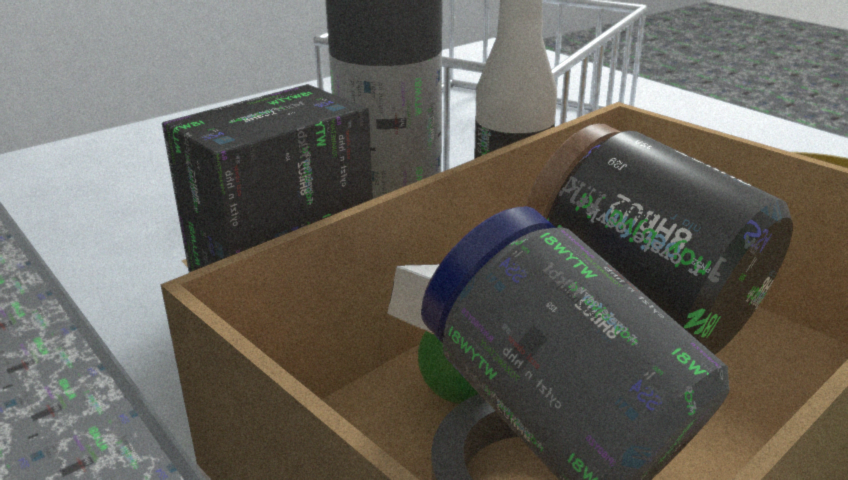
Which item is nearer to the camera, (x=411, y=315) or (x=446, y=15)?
(x=411, y=315)

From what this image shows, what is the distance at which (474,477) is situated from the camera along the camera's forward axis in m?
0.427

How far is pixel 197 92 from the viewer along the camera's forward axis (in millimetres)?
3378

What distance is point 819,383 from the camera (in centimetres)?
49.4

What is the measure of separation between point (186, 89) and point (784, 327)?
10.331 ft

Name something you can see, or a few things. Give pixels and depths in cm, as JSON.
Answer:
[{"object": "jar", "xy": [570, 350], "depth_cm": 27.8}]

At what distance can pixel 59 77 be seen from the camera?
3.021 meters

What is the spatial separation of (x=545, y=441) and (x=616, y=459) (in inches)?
1.15

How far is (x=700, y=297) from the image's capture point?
34.3 cm

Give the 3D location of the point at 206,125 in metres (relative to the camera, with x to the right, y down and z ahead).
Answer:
(-0.119, -0.063, 0.431)

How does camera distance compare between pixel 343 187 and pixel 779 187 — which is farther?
pixel 779 187

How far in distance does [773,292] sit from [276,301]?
35.2 centimetres

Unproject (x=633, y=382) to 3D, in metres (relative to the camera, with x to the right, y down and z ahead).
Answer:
(0.071, 0.049, 0.267)

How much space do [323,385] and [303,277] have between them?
3.20 inches

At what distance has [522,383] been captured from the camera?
11.24 inches

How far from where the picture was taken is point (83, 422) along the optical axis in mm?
1748

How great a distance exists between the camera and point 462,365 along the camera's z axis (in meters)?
0.310

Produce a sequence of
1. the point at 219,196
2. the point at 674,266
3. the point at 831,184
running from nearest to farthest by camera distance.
the point at 674,266 < the point at 219,196 < the point at 831,184
